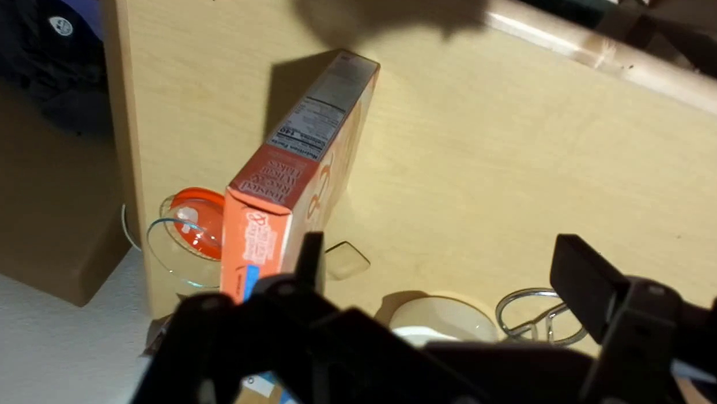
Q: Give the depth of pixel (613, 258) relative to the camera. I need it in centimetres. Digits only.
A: 56.7
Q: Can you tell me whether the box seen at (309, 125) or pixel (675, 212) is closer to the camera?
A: box seen at (309, 125)
